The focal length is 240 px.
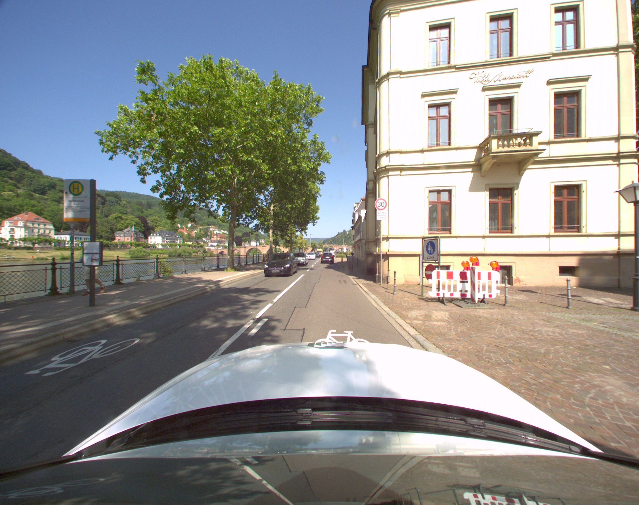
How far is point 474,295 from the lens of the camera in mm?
7076

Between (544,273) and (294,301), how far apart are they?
11357 mm

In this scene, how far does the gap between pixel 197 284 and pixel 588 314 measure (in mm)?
13521

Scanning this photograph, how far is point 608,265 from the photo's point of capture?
10361mm

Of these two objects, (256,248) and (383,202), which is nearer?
(383,202)

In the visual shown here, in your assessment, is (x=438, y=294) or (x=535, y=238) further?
(x=535, y=238)

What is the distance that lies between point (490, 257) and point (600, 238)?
4499 mm

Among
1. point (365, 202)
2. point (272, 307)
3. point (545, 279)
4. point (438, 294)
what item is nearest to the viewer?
point (272, 307)

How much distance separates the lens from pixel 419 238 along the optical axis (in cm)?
1113

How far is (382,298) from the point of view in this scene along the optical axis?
26.5ft

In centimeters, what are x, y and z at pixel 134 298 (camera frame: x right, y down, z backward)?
(-615, 152, -778)

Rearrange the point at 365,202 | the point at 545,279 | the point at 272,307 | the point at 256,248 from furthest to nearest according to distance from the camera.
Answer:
1. the point at 256,248
2. the point at 365,202
3. the point at 545,279
4. the point at 272,307

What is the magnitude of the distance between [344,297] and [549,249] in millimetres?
9837

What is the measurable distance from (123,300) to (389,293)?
893 cm

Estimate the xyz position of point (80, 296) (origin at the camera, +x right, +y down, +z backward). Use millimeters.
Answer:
(-8661, 1574, -8499)

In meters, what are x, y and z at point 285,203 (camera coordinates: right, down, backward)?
(-4.88, -5.96, -30.38)

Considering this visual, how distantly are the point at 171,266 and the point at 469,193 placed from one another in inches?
670

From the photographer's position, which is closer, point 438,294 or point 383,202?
point 438,294

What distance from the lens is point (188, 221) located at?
19.9 m

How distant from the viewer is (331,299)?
797 centimetres

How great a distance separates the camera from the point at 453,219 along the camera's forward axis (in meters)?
11.4

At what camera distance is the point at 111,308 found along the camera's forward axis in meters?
6.47

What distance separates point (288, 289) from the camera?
9.99 metres
